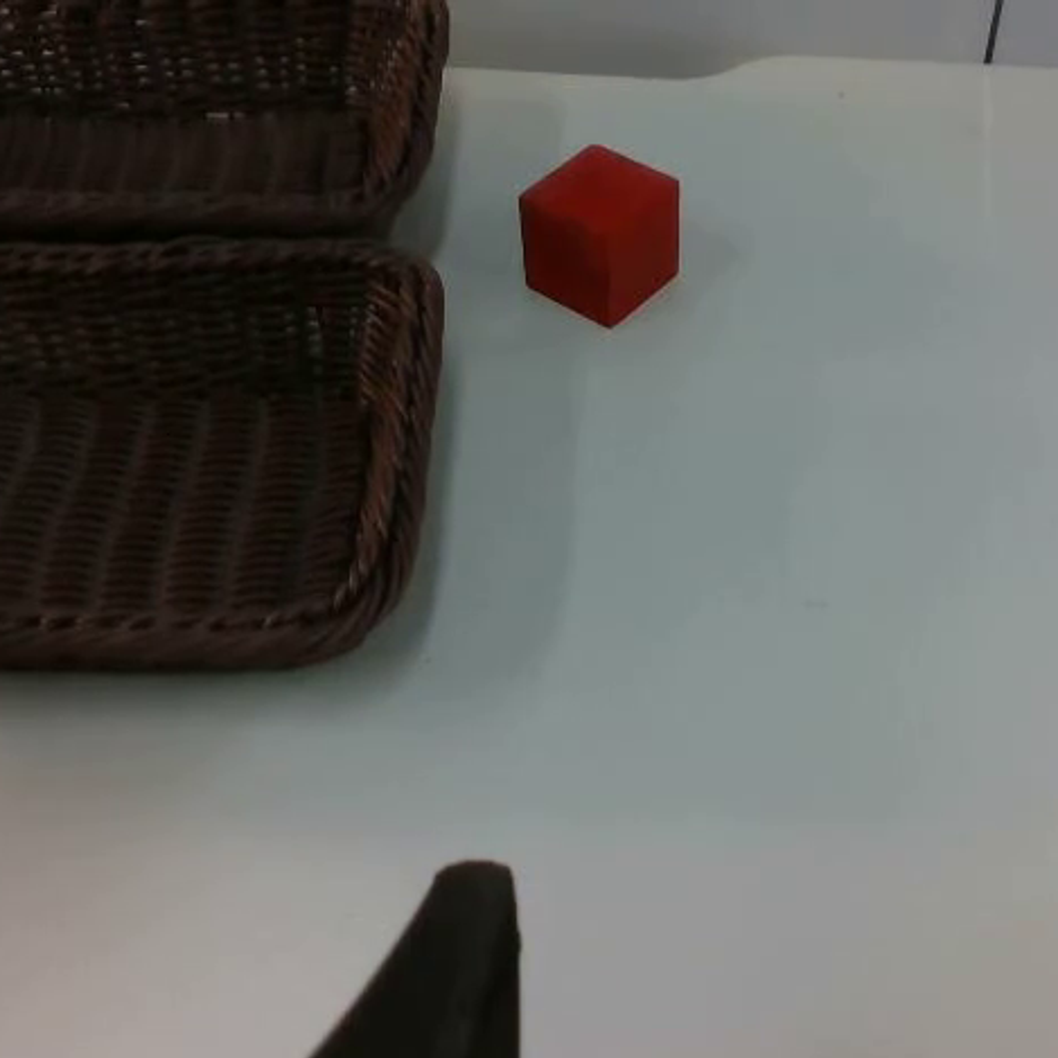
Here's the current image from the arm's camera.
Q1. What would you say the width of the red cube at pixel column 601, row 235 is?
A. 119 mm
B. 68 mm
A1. B

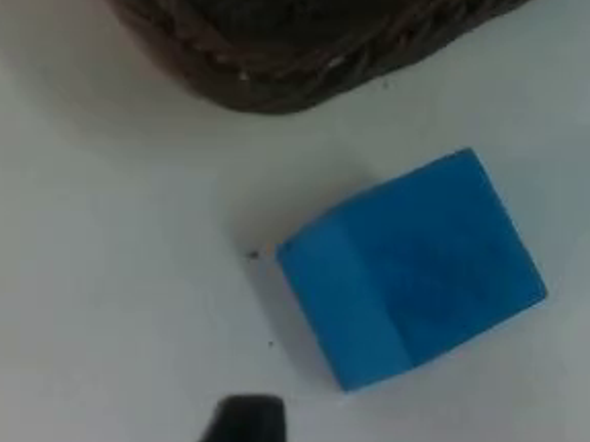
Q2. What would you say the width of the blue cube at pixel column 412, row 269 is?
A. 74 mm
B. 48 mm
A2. B

